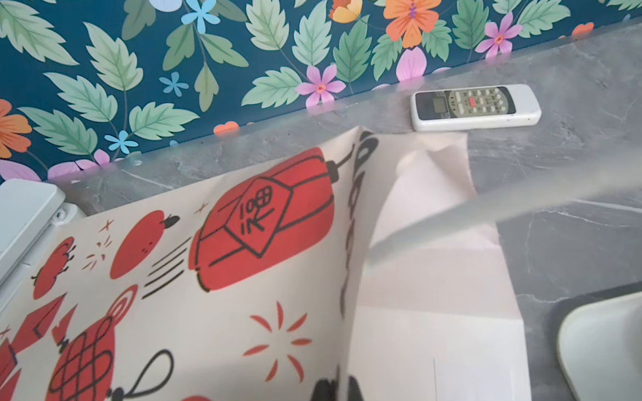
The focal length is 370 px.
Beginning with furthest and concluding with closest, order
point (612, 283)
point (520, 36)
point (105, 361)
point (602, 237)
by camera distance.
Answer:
point (520, 36) → point (602, 237) → point (612, 283) → point (105, 361)

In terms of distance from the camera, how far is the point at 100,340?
0.17 m

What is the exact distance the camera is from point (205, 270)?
157 mm

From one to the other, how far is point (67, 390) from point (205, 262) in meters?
0.08

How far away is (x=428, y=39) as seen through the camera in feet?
1.48

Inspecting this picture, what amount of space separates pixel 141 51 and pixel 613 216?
476mm

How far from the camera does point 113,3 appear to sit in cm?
35.5

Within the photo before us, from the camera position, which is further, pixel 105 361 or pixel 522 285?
pixel 522 285

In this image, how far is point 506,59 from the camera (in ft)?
1.57

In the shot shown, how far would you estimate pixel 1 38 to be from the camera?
0.36 meters

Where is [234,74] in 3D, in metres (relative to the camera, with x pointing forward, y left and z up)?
(0.430, 0.100, 0.137)

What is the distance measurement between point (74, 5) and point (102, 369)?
0.33m

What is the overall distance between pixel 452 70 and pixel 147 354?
46.4cm

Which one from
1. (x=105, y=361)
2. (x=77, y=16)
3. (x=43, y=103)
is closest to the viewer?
(x=105, y=361)

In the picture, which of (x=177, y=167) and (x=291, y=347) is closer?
(x=291, y=347)

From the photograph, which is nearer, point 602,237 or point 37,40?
point 602,237

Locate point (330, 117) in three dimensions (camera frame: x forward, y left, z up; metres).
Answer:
(0.441, -0.011, 0.094)

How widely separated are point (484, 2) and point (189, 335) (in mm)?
469

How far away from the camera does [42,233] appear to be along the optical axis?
352 mm

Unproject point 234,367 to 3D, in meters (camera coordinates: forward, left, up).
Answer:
(0.125, 0.028, -0.051)

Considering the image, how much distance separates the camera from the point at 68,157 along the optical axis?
0.46 m

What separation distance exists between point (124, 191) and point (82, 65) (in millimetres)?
128

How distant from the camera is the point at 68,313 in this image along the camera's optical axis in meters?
0.22
